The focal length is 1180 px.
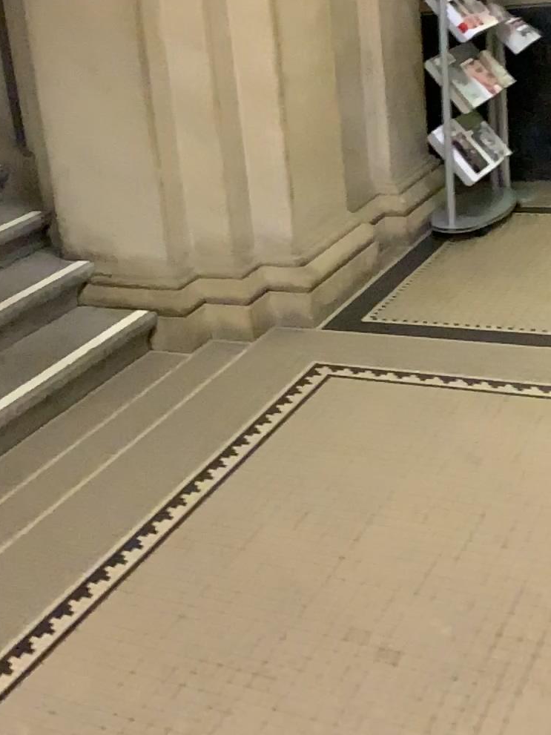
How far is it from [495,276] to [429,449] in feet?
4.91

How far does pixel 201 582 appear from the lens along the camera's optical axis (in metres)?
2.96

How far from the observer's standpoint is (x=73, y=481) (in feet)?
11.6

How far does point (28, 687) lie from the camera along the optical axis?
2.62 meters

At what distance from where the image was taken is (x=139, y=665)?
8.76 feet

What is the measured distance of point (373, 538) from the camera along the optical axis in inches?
122

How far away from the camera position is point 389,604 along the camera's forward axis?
9.22 ft

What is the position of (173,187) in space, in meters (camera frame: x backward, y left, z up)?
(-4.39, 0.38, 0.68)

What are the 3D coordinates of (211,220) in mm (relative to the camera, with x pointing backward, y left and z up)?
(-4502, 242, 562)

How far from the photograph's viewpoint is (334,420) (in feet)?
12.3

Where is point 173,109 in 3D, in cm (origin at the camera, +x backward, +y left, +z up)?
(-431, 38, 96)

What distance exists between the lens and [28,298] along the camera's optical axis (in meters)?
4.38

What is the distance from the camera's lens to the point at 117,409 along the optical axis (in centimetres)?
401
